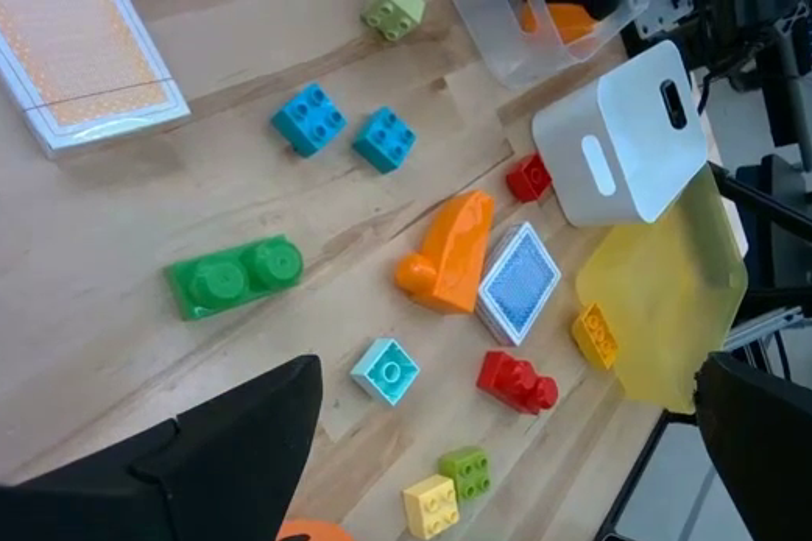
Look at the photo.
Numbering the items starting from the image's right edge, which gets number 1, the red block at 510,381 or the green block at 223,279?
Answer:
the red block
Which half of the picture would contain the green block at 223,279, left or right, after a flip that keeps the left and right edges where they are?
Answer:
left
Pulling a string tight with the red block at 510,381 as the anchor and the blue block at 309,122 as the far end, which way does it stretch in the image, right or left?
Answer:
left
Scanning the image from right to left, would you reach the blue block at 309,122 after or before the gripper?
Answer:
after
